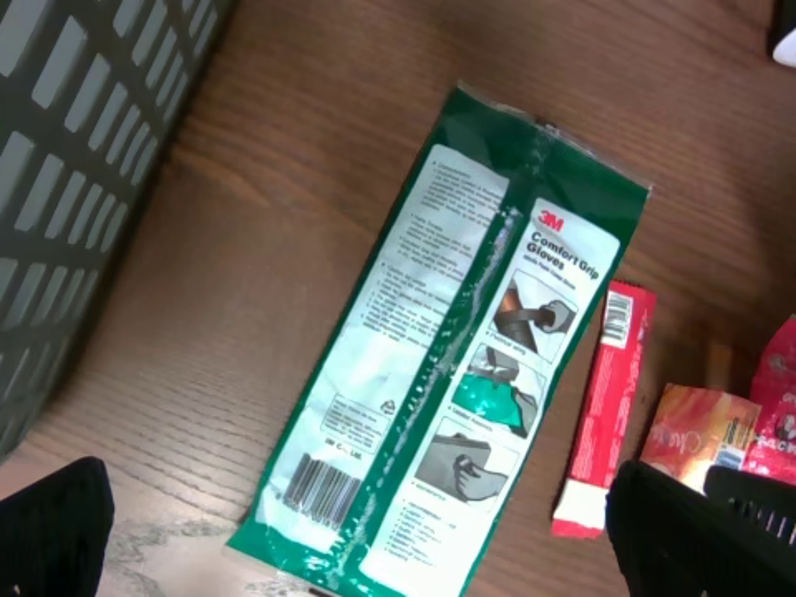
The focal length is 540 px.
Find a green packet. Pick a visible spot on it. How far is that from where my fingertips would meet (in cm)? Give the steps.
Where the fingertips would meet: pixel (350, 489), depth ≈ 9.5 cm
Green packet: pixel (393, 466), depth ≈ 30.5 cm
Ahead = object depth - fingertip depth = 30.5 - 9.5 = 21.0 cm
Right of the fingertips ≈ 2.2 cm
Down from the fingertips ≈ 6.1 cm
Distance = √(ahead² + right² + down²) = √(21.0² + 2.2² + 6.1²) = 22.0 cm
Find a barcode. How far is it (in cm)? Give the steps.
Position in the image: (324, 488)
Edge pixels: (292, 478), (349, 507)
Apparent size = √((349 - 292)² + (507 - 478)²) = 64 px
Physical size ≈ 3.6 cm
Depth = focal length × physical size / apparent size = 540 × 3.6 / 64 = 30.4 cm
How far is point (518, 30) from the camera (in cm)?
33.7
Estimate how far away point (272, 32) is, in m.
0.325
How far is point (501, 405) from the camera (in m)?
0.310
